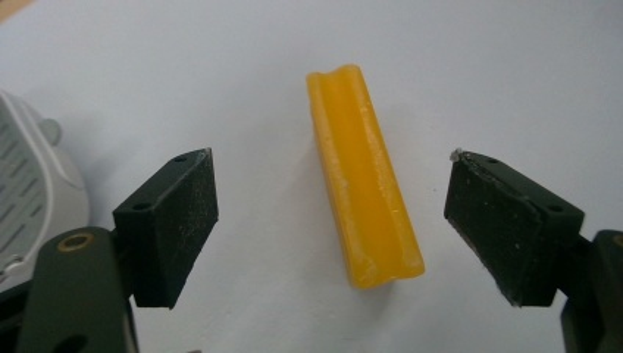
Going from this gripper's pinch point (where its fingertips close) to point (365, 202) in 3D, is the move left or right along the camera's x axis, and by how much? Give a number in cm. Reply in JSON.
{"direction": "right", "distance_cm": 1.9}

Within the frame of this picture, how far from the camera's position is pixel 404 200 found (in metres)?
0.208

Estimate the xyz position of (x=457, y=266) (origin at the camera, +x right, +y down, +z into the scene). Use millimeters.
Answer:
(89, 55, 193)

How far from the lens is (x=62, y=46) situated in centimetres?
27.5

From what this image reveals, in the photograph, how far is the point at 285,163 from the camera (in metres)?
0.224

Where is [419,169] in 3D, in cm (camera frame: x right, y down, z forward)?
(7.2, -0.5, 21.4)

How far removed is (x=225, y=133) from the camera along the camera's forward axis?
23.6 cm

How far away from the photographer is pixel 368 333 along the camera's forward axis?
0.608 feet

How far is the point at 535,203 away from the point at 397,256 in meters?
0.067

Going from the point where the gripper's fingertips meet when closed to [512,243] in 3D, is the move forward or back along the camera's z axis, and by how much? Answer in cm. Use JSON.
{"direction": "back", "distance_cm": 3.0}

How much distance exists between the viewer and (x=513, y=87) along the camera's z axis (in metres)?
0.228

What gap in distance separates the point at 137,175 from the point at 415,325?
0.691 feet

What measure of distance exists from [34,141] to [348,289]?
0.204m

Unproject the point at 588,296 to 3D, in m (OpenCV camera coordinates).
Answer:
(0.056, 0.024, 0.064)

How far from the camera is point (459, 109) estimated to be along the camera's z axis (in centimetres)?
22.6

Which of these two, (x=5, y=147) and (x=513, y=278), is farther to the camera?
(x=5, y=147)

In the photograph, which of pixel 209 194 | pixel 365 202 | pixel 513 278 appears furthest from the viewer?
pixel 365 202

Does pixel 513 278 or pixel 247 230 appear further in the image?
pixel 247 230

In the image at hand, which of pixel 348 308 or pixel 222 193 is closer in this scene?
pixel 348 308

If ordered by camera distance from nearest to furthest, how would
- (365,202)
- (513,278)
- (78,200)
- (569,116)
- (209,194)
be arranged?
(513,278) < (209,194) < (365,202) < (78,200) < (569,116)

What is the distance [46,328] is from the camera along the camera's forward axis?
0.161 ft

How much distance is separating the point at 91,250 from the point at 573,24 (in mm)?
330

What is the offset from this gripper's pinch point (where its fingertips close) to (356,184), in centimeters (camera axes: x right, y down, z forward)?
(1.5, 0.8, 3.5)

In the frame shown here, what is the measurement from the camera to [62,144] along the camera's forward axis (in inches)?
9.57

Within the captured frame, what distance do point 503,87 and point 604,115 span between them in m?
0.067

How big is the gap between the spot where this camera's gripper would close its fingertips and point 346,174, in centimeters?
3.9

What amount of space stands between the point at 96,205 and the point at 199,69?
0.127 metres
